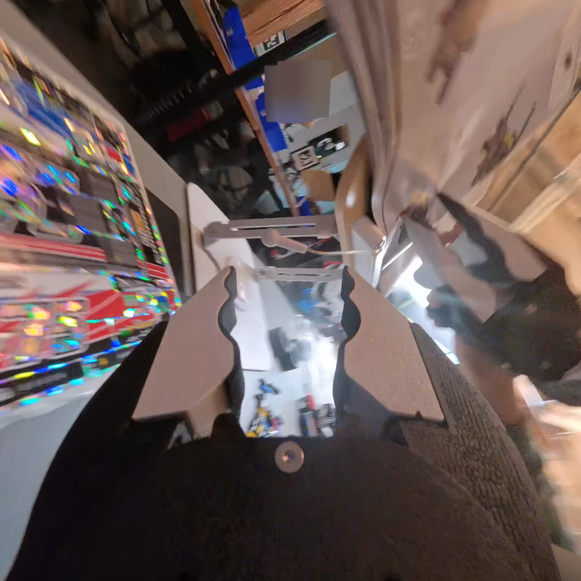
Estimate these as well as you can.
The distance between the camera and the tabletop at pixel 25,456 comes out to 8.9 cm.
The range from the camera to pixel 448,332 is 209.9 cm.
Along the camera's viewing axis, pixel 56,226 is 12.6 cm out.
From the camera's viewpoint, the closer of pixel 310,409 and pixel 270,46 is pixel 310,409.
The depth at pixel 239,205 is 240.8 cm.
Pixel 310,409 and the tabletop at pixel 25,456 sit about 36.9 cm from each other.
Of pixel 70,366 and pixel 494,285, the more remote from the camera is pixel 494,285.
